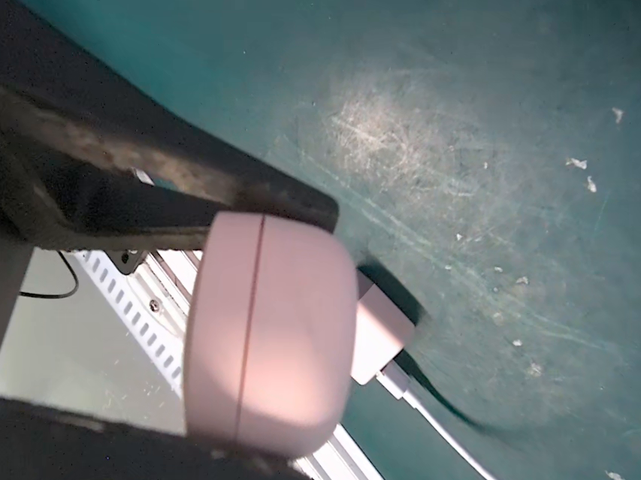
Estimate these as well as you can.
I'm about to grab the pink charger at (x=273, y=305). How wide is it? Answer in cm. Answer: Best guess: 2.8 centimetres.
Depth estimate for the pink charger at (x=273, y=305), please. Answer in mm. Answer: It's roughly 82 millimetres from the lens.
